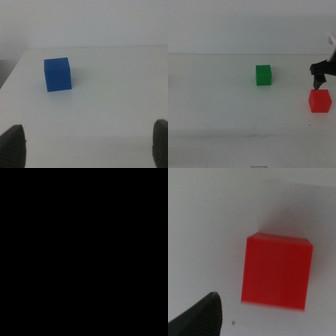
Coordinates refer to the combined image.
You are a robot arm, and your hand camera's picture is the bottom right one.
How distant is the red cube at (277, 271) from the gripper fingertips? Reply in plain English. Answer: About 0.047 m straight-line.
